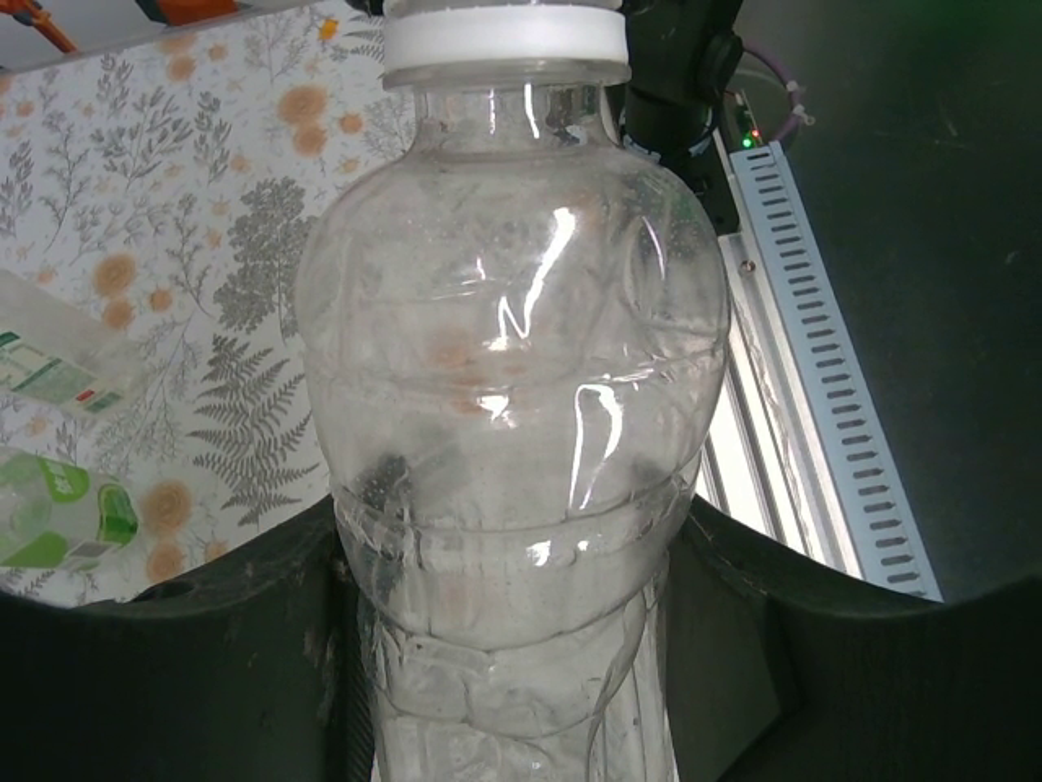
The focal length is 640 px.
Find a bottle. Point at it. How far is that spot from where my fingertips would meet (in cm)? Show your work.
Where the fingertips would meet: at (520, 472), depth ≈ 14.9 cm
Bottle: at (62, 359), depth ≈ 42.5 cm
Ahead = object depth - fingertip depth = 42.5 - 14.9 = 27.6 cm
Right of the fingertips ≈ -30.6 cm
Down from the fingertips ≈ -4.1 cm
Straight-line distance = sqrt(ahead^2 + right^2 + down^2) = sqrt(27.6^2 + (-30.6)^2 + (-4.1)^2) = 41.4 cm
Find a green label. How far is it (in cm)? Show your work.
Location: (67, 481)
Edges: (44, 478), (86, 490)
Apparent size = sqrt((86 - 44)^2 + (490 - 478)^2) = 44 px
Physical size ≈ 2.6 cm
Distance = focal length * physical size / apparent size = 640 * 2.6 / 44 = 37.8 cm
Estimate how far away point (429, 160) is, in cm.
7.8
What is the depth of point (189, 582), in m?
0.079
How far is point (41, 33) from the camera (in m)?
0.679
